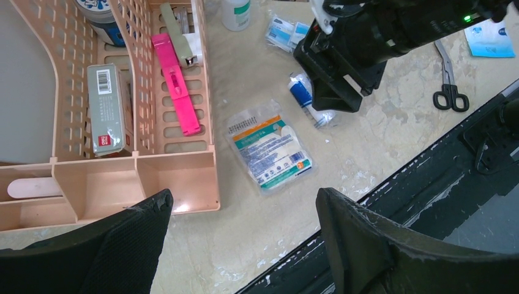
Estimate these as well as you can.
Query: Tell me the along-axis distance from the gripper's tips to the grey box at (109, 94).
Result: 7.1 inches
Query: Please say if the grey box at (109, 94) is on the left or right of the tool.
Result: left
